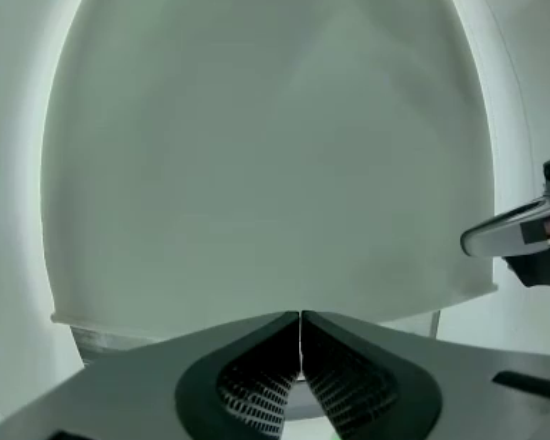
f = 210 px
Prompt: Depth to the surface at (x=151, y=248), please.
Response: I'd estimate 0.291 m.

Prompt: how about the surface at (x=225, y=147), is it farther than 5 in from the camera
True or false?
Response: True

